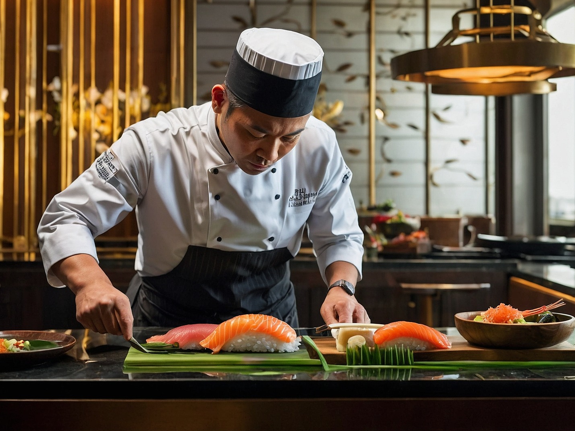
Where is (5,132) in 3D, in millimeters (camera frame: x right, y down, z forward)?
(-2491, -737, 6265)

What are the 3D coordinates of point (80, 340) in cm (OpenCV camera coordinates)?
(-48, 29, 165)

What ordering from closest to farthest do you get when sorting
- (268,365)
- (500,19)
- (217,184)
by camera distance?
(268,365)
(217,184)
(500,19)

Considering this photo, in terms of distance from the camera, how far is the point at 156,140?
6.45ft

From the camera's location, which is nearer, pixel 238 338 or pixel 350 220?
pixel 238 338

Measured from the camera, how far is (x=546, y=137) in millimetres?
6843

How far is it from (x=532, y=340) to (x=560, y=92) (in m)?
6.76

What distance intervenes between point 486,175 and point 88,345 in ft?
18.7

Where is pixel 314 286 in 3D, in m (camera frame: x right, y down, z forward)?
(0.14, 0.36, 3.64)

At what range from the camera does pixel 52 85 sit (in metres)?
6.23

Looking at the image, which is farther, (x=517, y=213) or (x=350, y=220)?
(x=517, y=213)

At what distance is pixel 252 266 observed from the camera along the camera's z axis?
80.0 inches

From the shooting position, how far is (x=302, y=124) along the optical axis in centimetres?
165

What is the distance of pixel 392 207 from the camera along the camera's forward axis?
4.84 metres

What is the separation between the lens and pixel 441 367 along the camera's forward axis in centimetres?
140

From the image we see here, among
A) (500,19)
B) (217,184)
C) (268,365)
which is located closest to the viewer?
(268,365)

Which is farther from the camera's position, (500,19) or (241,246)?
(500,19)

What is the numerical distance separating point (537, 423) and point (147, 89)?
18.3 ft

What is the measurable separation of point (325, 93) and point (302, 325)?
3.51 m

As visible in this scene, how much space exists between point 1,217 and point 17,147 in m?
0.63

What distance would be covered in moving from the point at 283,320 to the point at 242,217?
394 millimetres

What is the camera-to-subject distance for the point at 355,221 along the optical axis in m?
2.13

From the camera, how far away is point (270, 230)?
2.02 metres
